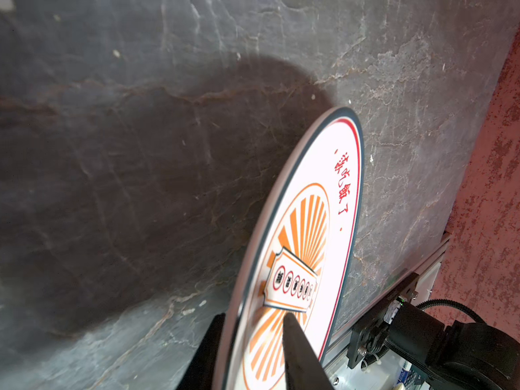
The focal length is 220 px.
**Question:** quick check: the plate at (311, 214) left or right of the tool tip
Options: left | right
**Answer:** right

**Question:** Along the direction of approach, how far does the plate at (311, 214) lie ahead of the tips?
Options: 4.6 inches | 1.3 inches | 0.7 inches | 2.4 inches
**Answer:** 2.4 inches

**Question:** Which direction along the image's vertical axis must the gripper shift to point at the plate at (311, 214)?
Options: down | up
**Answer:** up

